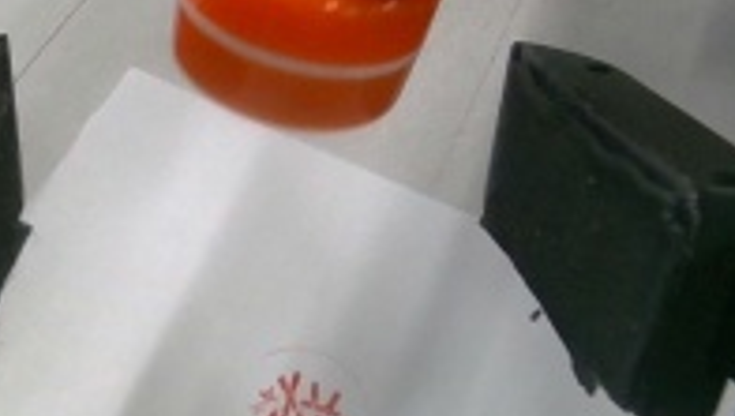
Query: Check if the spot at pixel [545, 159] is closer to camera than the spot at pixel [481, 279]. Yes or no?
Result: yes
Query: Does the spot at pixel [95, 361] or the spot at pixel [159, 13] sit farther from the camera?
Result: spot at pixel [159, 13]
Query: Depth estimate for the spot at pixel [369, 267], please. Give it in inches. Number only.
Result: 6.3
